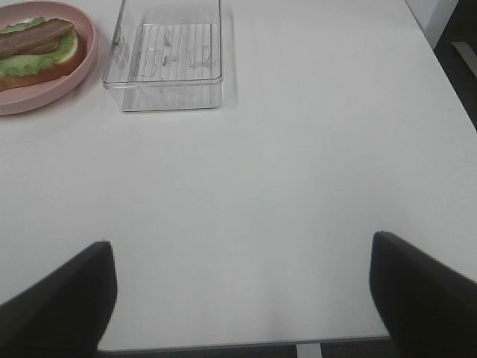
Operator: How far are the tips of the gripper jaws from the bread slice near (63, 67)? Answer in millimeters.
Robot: 439
